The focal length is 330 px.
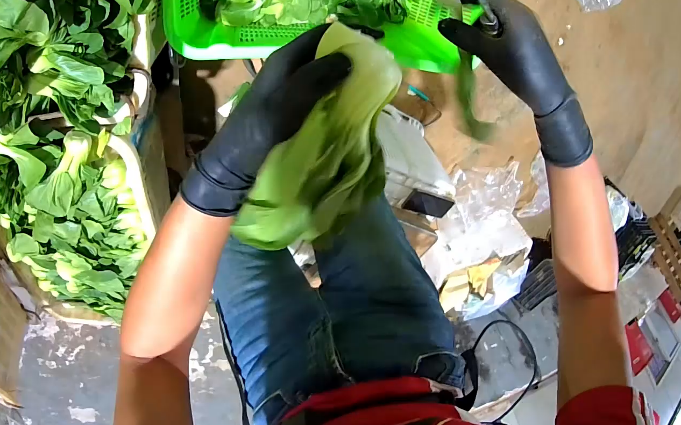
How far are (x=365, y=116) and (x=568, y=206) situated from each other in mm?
206

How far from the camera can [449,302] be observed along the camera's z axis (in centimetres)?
162.8

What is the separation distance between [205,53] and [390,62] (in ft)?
1.510

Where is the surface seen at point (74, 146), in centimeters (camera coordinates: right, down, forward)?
(-40.7, -9.9, 38.1)

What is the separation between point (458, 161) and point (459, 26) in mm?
1225

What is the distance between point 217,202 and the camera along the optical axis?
0.745ft

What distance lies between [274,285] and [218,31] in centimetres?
54.6

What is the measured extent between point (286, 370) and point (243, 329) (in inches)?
4.96

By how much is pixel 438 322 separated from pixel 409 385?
128 mm

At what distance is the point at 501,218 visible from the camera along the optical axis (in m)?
1.535

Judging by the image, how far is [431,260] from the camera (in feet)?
5.261

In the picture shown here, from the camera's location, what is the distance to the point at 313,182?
21.9cm

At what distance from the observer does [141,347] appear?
23.3 cm

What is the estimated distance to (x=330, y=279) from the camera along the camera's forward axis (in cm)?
51.9

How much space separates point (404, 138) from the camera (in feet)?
3.179

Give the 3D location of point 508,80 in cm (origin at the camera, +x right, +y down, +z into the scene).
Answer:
(13.5, -10.2, 22.3)

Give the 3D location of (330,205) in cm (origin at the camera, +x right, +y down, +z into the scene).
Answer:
(-0.7, -0.5, 24.0)

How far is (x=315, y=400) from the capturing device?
0.337 meters
